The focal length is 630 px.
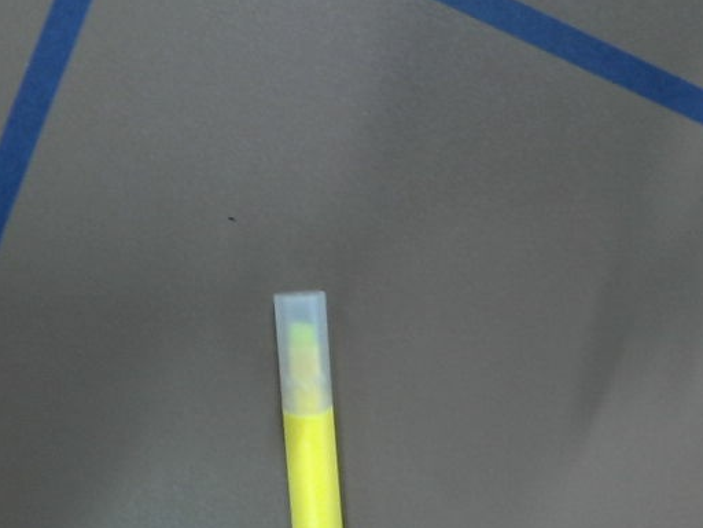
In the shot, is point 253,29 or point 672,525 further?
point 672,525

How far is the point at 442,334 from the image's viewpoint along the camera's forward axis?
0.664 feet

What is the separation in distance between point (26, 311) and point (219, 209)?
0.216 feet

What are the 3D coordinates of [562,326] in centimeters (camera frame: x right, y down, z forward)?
(6.8, 2.0, 20.5)

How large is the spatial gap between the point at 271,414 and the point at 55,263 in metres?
0.08

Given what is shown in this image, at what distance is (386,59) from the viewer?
19.5 centimetres

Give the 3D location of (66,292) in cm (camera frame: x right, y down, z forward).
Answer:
(-8.7, 0.9, 19.2)

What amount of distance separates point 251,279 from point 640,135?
0.13 meters

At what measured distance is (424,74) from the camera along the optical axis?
196 millimetres

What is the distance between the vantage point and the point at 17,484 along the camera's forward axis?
7.67 inches

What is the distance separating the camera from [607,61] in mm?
200

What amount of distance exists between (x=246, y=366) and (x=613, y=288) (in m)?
0.12

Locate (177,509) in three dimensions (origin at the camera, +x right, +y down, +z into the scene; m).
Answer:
(-0.055, 0.078, 0.199)

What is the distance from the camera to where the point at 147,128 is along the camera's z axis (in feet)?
0.63

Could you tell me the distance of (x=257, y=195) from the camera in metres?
0.20

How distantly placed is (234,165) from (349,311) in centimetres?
5.7

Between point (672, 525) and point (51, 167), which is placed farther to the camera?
point (672, 525)

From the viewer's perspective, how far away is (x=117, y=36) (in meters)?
0.19

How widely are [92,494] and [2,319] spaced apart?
6.1 centimetres

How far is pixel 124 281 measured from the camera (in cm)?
19.3
